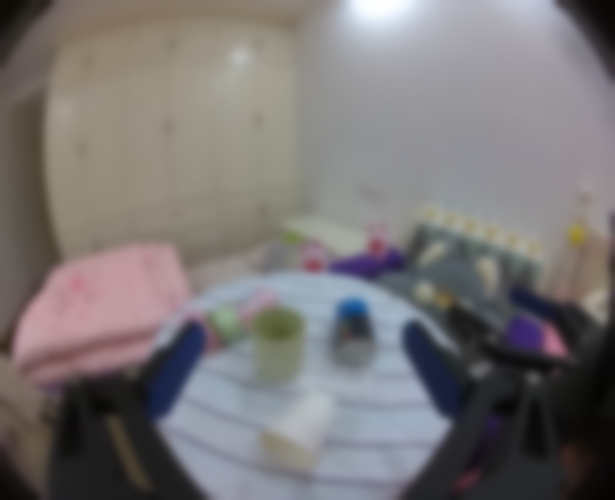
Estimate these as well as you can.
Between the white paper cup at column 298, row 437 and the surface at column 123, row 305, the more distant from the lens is the surface at column 123, row 305.
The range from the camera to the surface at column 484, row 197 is 87.8 cm.
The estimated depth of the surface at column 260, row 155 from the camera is 199.1 cm.
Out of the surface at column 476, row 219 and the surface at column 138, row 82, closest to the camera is the surface at column 476, row 219.
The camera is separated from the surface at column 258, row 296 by 43.2 cm.
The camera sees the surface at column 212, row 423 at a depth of 24.3 cm.
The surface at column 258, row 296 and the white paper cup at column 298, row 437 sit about 28.0 cm from each other.
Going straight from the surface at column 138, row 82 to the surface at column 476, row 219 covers 246.2 cm.
